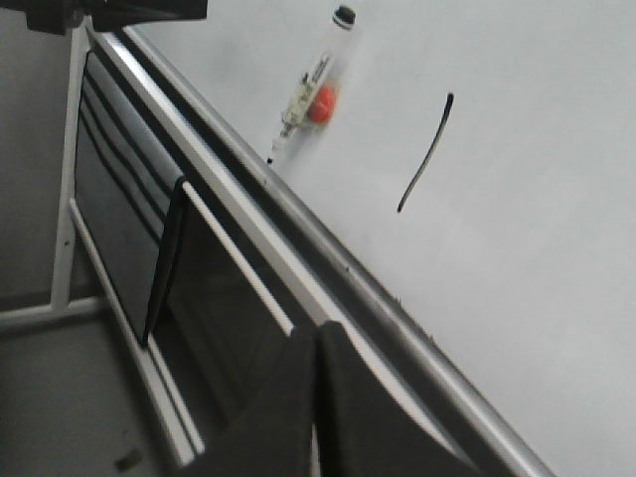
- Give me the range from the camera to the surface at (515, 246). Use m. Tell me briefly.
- I'd estimate 0.266 meters.
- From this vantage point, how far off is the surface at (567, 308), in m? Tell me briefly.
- I'd estimate 0.248 meters.
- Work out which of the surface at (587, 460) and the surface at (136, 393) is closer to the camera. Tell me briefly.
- It's the surface at (587, 460).
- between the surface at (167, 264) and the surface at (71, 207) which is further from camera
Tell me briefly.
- The surface at (71, 207) is further away.
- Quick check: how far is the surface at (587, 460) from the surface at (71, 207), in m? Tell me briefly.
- It's about 1.018 meters.
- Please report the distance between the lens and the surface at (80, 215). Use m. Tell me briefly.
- Its depth is about 0.967 meters.
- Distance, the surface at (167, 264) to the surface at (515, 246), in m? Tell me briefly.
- Roughly 0.511 meters.
